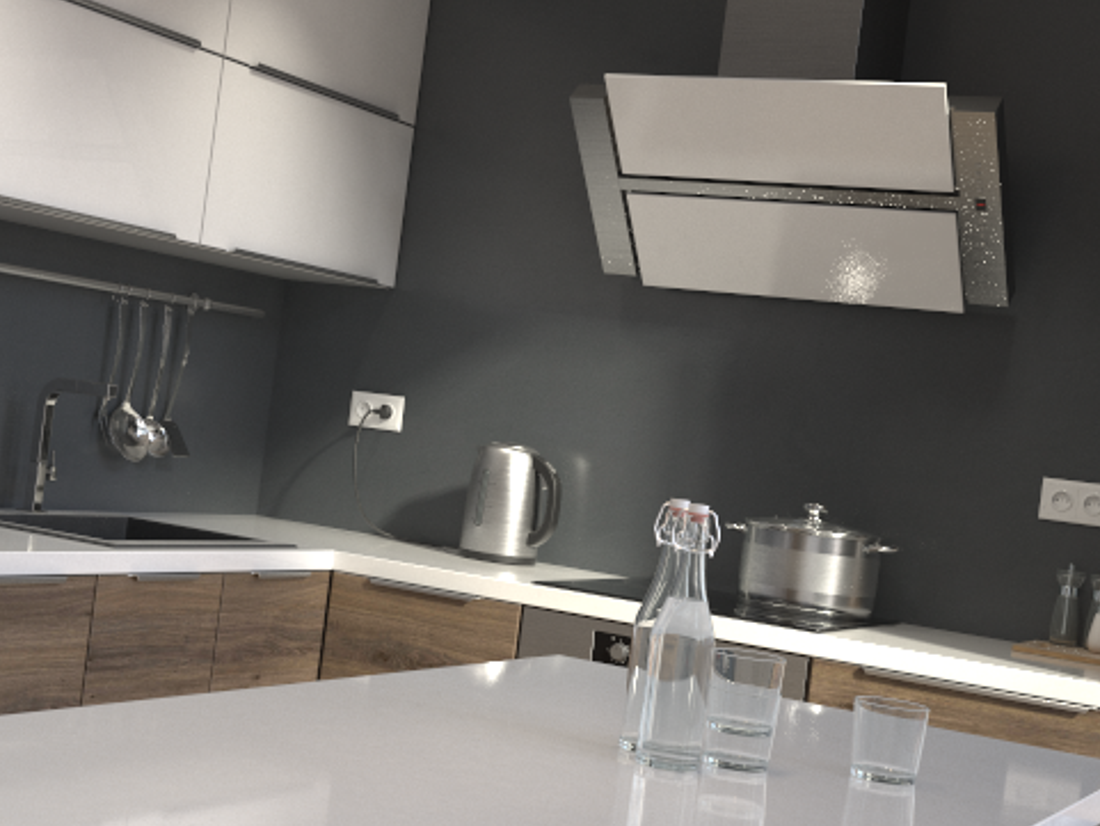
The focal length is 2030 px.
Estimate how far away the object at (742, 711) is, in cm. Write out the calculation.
Edge pixels: (636, 614), (871, 612)
Actual size ≈ 24.4 cm
Size in the image = sqrt((871 - 636)^2 + (614 - 612)^2) = 235 px
Distance from the camera = focal length * actual size / size in the image = 2030 * 24.4 / 235 = 210.8 cm
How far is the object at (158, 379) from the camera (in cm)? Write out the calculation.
Edge pixels: (143, 299), (136, 461)
Actual size ≈ 37.0 cm
Size in the image = sqrt((143 - 136)^2 + (461 - 299)^2) = 162 px
Distance from the camera = focal length * actual size / size in the image = 2030 * 37.0 / 162 = 463.6 cm
